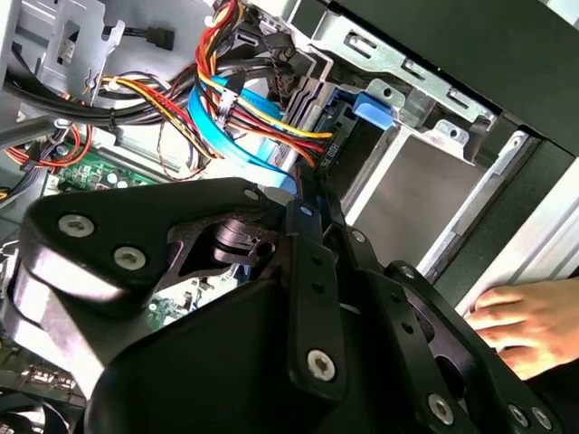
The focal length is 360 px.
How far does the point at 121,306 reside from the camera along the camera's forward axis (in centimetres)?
6.8

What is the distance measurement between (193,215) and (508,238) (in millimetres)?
142

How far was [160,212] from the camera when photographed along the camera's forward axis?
0.281ft

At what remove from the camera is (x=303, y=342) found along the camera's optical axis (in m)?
0.07

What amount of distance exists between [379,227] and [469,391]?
0.19 metres

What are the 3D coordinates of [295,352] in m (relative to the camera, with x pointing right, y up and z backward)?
(0.001, -0.025, -0.064)

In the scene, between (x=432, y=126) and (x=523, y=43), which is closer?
(x=523, y=43)

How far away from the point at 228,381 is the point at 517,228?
151 millimetres

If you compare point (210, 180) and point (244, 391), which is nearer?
point (244, 391)

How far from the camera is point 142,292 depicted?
6.8 cm

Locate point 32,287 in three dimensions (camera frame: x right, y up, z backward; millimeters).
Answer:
(-50, -14, -69)

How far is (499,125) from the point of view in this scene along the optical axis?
146 millimetres

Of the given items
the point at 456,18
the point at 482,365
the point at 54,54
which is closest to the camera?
the point at 482,365

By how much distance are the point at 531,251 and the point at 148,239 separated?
1.376 feet

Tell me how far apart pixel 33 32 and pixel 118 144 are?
9.3cm

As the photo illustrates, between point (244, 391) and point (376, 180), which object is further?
point (376, 180)

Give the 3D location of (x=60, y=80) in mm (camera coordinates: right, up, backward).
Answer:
(-144, 86, -224)

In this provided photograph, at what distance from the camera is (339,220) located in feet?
0.44

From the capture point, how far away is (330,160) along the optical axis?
0.15 meters

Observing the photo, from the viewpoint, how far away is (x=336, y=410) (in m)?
0.07

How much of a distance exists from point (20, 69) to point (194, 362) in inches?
7.49

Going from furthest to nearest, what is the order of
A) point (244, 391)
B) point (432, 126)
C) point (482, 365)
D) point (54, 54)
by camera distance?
point (54, 54), point (432, 126), point (482, 365), point (244, 391)

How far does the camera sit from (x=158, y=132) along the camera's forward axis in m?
0.29
